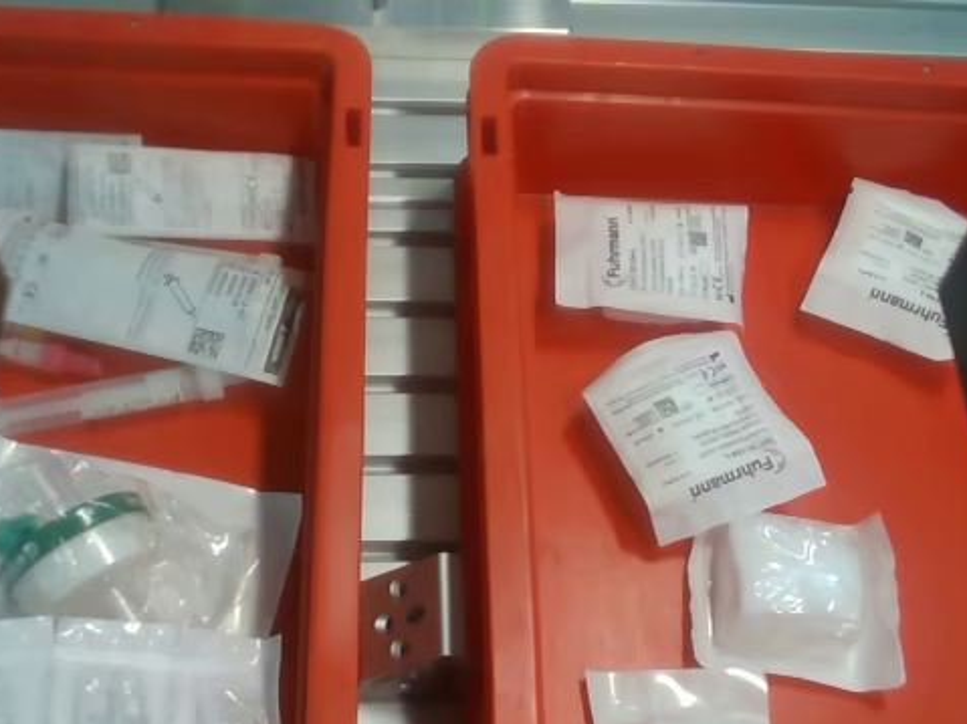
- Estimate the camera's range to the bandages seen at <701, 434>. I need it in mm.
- Close to 496 millimetres.
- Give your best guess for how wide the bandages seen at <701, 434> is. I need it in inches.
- 2.7 inches, roughly.
